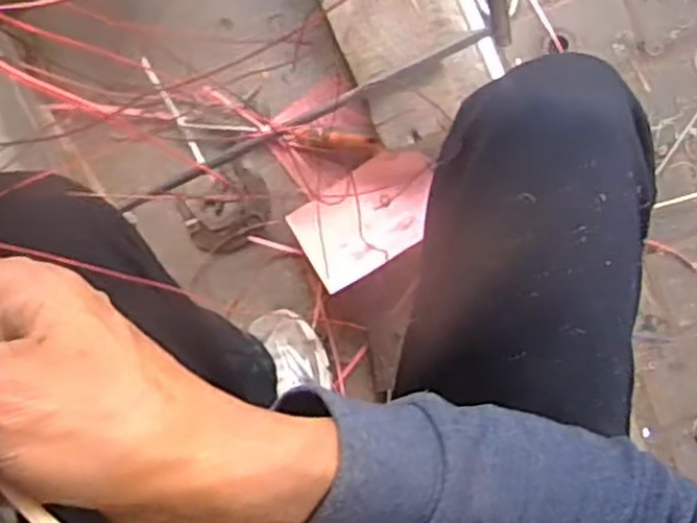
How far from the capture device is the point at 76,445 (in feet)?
0.795

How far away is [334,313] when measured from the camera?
975mm

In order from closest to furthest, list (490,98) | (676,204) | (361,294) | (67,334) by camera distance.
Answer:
(67,334)
(490,98)
(361,294)
(676,204)

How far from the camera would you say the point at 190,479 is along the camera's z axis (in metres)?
0.255

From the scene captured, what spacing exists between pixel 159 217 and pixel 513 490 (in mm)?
764

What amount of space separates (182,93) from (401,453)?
77.9 cm

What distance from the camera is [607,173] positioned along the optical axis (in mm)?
461

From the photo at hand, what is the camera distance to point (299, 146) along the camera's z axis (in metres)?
0.964

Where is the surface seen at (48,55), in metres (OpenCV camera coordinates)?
(-0.362, -0.251, 1.022)

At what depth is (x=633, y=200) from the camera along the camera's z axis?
47.9 centimetres

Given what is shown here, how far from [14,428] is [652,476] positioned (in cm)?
26.0

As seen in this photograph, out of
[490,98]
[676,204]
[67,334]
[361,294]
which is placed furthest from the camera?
[676,204]

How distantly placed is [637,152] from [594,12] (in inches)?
26.34

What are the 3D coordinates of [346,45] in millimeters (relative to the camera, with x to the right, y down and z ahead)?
(0, -240, 883)

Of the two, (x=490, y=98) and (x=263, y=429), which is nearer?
(x=263, y=429)

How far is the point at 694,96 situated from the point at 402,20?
1.492 ft

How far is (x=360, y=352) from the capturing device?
3.184 ft

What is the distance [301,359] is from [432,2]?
1.464 feet

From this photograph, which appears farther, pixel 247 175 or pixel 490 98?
pixel 247 175

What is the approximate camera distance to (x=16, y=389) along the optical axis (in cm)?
24.2

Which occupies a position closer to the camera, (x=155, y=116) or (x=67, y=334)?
(x=67, y=334)

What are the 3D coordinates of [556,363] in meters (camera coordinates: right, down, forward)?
(0.130, 0.064, 0.474)

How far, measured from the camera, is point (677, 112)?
1.046m
